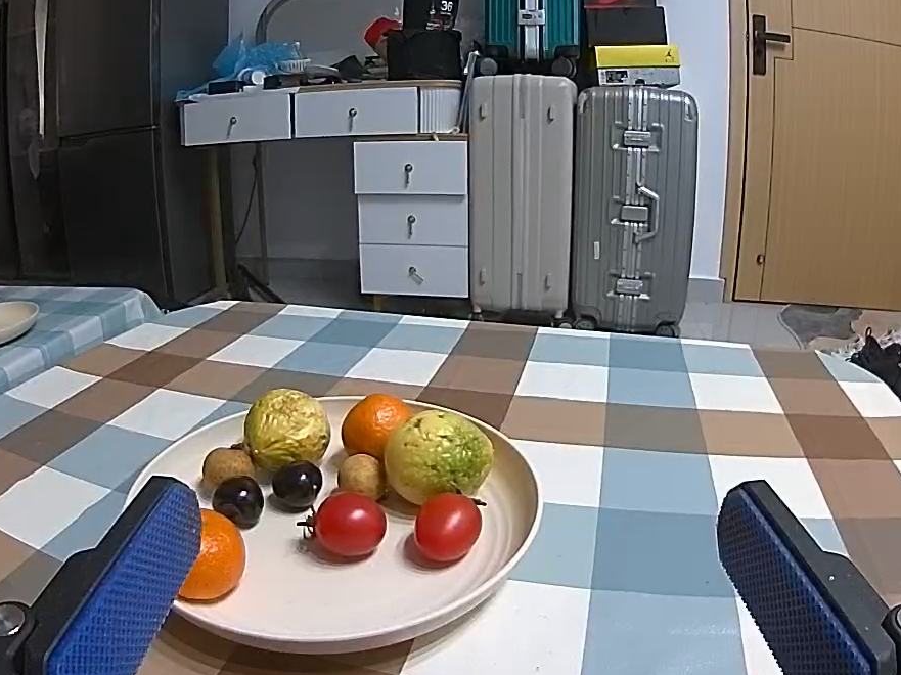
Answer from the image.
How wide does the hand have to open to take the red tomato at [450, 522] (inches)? 1.1 inches
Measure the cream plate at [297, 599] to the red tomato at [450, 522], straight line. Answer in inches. 2.9 inches
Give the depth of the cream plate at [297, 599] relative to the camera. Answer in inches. 9.4 inches
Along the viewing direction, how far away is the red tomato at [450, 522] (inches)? 10.3 inches
